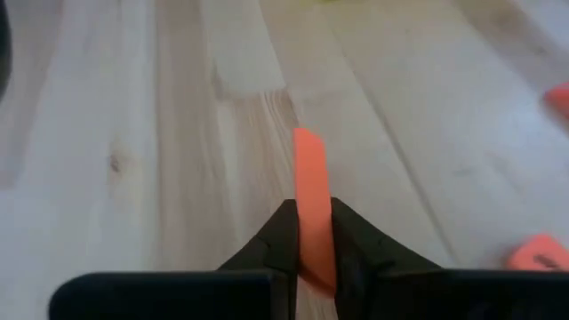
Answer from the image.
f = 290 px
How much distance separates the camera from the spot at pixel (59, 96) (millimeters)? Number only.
185
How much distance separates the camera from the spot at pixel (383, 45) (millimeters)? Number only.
194
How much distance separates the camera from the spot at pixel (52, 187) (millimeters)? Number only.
151
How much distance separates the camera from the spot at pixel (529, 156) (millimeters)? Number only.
147
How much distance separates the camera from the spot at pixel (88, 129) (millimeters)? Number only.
170
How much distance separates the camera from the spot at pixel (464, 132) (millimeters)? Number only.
156
